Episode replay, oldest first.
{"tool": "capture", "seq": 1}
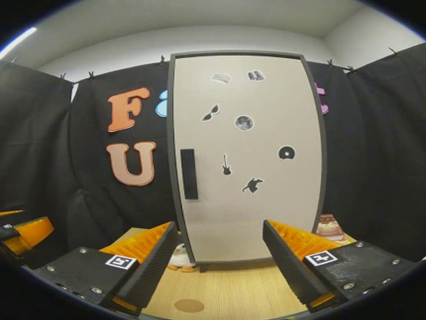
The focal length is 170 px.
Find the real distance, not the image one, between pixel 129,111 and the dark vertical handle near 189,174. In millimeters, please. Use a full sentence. As the crow flies, pixel 129,111 to the dark vertical handle near 189,174 is 767 mm.
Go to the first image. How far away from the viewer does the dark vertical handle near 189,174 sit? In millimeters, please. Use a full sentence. The image puts the dark vertical handle near 189,174 at a depth of 394 mm.
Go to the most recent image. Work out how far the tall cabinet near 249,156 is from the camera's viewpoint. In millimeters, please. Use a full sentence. The depth at the tall cabinet near 249,156 is 388 mm.
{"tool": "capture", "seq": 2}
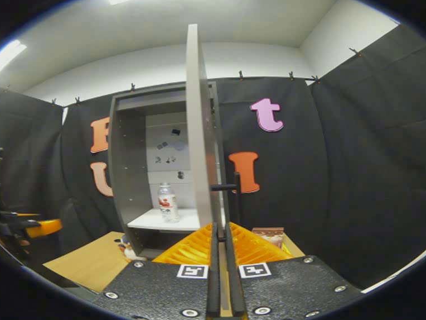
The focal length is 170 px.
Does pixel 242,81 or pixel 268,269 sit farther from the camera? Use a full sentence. Between pixel 242,81 and pixel 268,269, the more distant from the lens is pixel 242,81.
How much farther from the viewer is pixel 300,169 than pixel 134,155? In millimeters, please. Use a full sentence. From the viewpoint, pixel 300,169 is farther than pixel 134,155 by approximately 307 mm.
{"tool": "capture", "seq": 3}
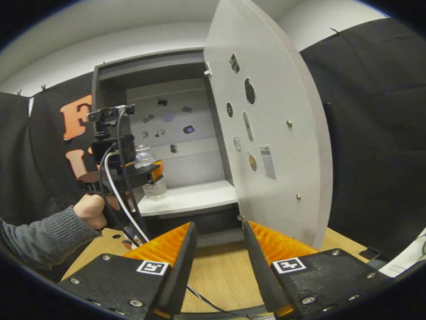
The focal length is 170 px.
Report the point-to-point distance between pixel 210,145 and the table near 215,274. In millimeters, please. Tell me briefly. From pixel 210,145 to the table near 215,274 it is 695 mm.
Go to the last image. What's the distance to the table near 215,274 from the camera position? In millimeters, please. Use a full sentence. As far as I can tell, the table near 215,274 is 492 mm from the camera.
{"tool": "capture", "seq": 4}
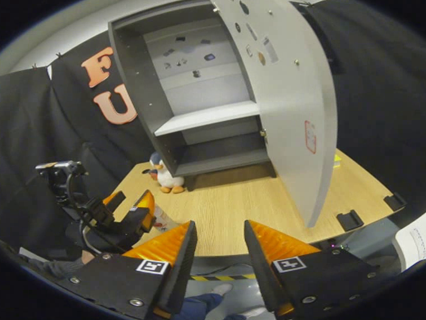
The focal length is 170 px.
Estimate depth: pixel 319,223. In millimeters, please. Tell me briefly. Looking through the camera, pixel 319,223 is about 378 mm away.
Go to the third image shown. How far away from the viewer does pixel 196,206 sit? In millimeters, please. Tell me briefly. The depth at pixel 196,206 is 553 mm.
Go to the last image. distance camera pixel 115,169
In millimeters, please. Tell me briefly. The distance between the lens and pixel 115,169 is 1195 mm.
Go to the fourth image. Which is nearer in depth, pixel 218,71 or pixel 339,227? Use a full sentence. Comparing pixel 218,71 with pixel 339,227, the nearer to the camera is pixel 339,227.
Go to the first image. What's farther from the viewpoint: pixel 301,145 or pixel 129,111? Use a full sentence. Looking at pixel 301,145 and pixel 129,111, the one further back is pixel 129,111.
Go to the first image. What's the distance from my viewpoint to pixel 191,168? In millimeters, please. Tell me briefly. The depth of pixel 191,168 is 391 mm.
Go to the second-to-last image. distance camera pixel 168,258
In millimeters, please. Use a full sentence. From where the picture was taken, pixel 168,258 is about 86 mm away.
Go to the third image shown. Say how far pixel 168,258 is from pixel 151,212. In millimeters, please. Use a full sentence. Taking depth into account, pixel 168,258 and pixel 151,212 are 511 mm apart.
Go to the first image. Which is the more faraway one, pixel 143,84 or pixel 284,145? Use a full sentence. Comparing pixel 284,145 and pixel 143,84, the more distant object is pixel 143,84.
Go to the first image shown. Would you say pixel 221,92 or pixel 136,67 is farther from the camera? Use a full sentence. In terms of distance to the camera, between pixel 221,92 and pixel 136,67 the larger belongs to pixel 136,67.
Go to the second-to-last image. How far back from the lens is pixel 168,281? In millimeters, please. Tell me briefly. Pixel 168,281 is at a depth of 61 mm.
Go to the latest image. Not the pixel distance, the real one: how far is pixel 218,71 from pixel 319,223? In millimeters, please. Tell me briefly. Straight-line distance, pixel 218,71 to pixel 319,223: 863 mm.
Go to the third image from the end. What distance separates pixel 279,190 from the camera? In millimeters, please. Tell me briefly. In camera coordinates, pixel 279,190 has a depth of 1033 mm.
